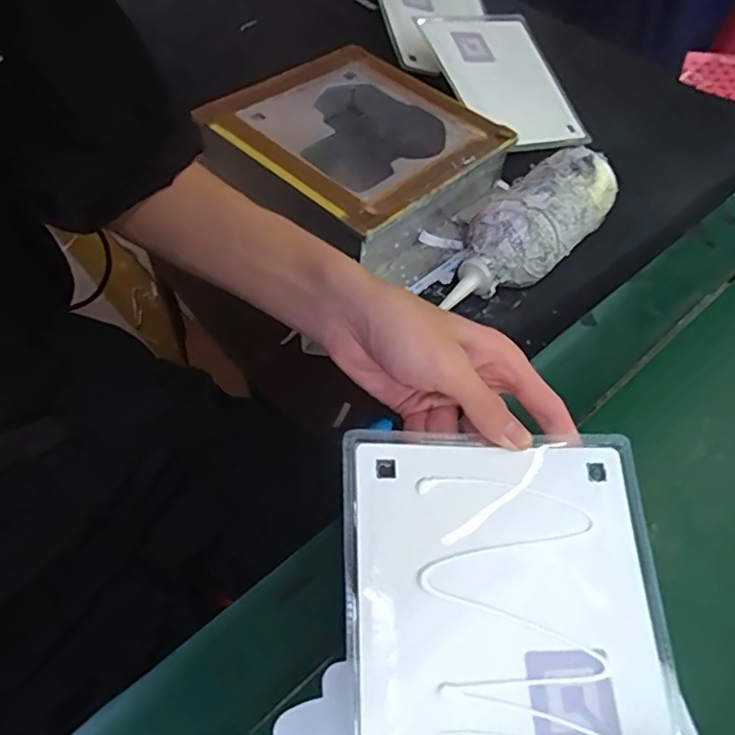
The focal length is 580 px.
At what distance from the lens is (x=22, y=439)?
42.9cm

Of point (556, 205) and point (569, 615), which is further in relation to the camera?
point (556, 205)

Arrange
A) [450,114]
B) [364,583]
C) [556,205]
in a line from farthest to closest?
[450,114] → [556,205] → [364,583]

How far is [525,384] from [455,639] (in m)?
0.134

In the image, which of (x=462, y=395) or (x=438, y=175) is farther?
(x=438, y=175)

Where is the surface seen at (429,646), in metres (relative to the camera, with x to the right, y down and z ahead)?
(0.028, 0.125, 0.263)

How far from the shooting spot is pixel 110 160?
36.6cm

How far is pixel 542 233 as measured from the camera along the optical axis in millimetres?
440

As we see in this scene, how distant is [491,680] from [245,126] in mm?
439

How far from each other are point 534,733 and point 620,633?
0.204 ft

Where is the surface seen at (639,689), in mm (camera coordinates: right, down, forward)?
(125, 148, 269)

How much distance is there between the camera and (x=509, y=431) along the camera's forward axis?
307mm

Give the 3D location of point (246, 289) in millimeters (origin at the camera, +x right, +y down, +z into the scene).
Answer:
(-75, -48, 360)

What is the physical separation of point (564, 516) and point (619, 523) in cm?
3.0

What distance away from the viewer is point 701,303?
47.8 cm

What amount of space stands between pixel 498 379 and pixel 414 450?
0.061 m

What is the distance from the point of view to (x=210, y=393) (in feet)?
1.899

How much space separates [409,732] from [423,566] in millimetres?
68

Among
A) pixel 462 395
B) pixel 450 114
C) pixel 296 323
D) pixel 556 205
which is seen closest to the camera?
pixel 462 395

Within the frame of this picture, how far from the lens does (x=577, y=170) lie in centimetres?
47.6

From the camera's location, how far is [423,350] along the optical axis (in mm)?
296

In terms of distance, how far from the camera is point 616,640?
277 millimetres

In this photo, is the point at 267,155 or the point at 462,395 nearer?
the point at 462,395
